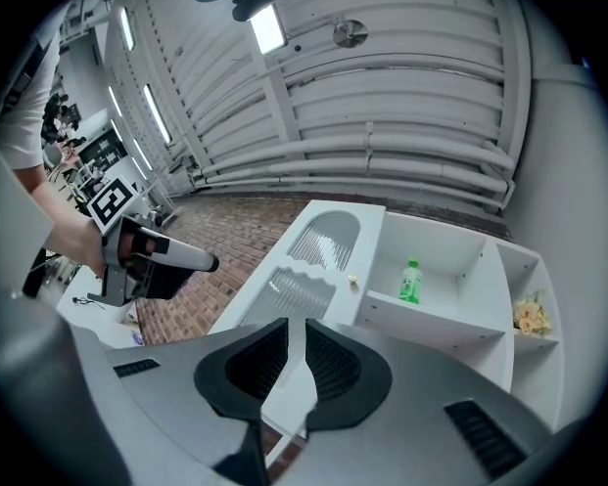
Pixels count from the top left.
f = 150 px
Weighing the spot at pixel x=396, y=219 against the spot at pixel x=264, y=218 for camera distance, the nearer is the spot at pixel x=396, y=219.
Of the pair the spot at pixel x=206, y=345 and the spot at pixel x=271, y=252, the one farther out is the spot at pixel x=271, y=252.
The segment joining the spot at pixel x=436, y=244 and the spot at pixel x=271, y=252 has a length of 23.3 inches.
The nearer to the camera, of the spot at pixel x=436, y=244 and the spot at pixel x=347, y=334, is the spot at pixel x=347, y=334.
